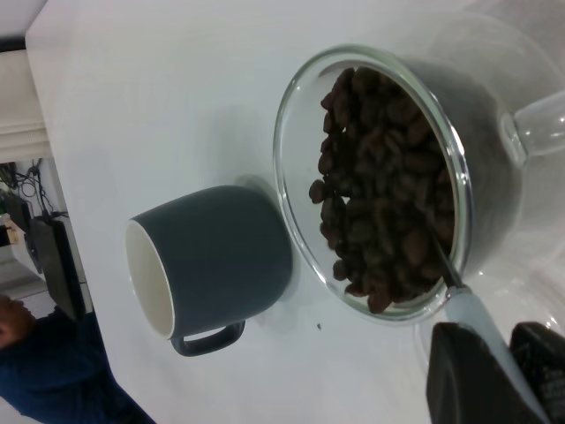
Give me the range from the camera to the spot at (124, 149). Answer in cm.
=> 56.4 cm
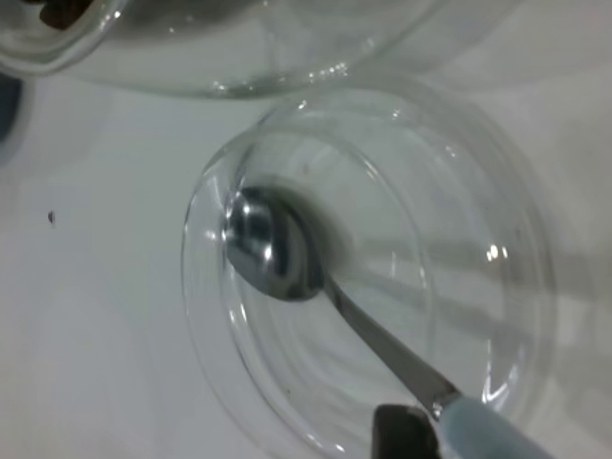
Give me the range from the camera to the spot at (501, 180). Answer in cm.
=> 15.5 cm
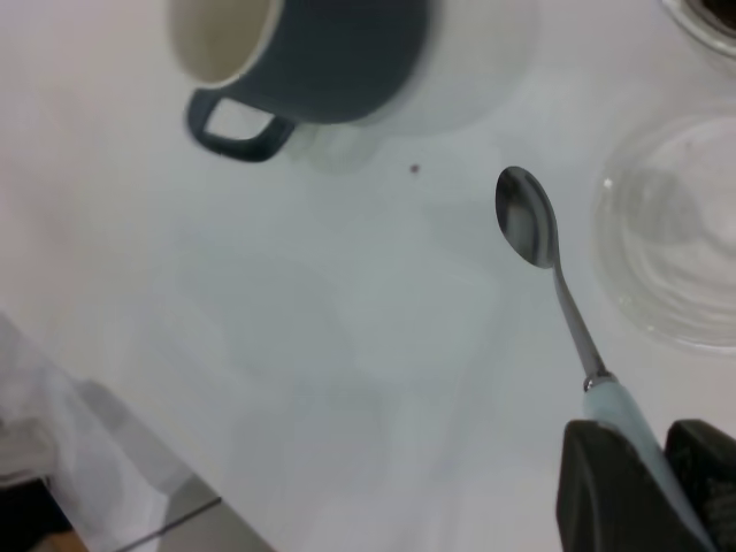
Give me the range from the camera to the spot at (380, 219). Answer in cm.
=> 33.7 cm
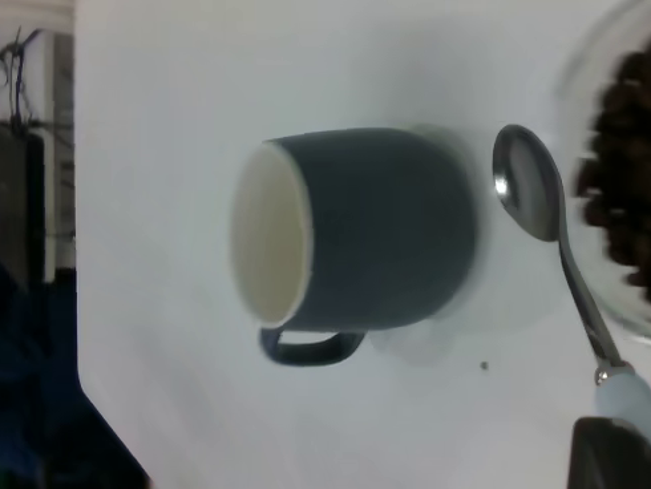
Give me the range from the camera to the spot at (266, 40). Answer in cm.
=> 50.7 cm
